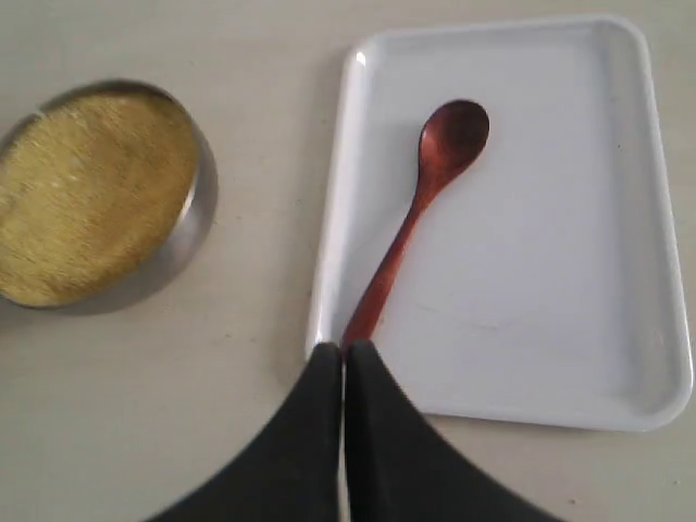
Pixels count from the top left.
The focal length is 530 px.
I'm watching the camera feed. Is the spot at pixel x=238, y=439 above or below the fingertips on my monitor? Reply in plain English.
The spot at pixel x=238, y=439 appears below the fingertips in the picture.
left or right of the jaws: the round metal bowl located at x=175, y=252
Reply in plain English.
With the gripper as reference, the round metal bowl located at x=175, y=252 sits to the left.
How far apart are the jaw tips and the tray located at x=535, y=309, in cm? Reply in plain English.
The tray located at x=535, y=309 sits 20.8 cm from the gripper's fingertips.
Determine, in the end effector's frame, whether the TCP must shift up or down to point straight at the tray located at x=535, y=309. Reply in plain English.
In gripper coordinates, the vertical direction toward the tray located at x=535, y=309 is down.
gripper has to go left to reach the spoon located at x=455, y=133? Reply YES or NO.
NO
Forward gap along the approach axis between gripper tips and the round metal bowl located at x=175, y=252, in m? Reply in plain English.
The approach depth from the fingertips to the round metal bowl located at x=175, y=252 is about 0.173 m.
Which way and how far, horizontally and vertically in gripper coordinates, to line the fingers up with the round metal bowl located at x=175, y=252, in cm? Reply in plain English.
The sideways and vertical offset from the gripper's axis to the round metal bowl located at x=175, y=252 is 9.1 cm left and 3.8 cm down.
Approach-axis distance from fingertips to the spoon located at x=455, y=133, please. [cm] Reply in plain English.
The approach-axis offset between the TCP and the spoon located at x=455, y=133 is 24.5 cm.
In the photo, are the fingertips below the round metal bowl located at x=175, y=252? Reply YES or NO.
YES.
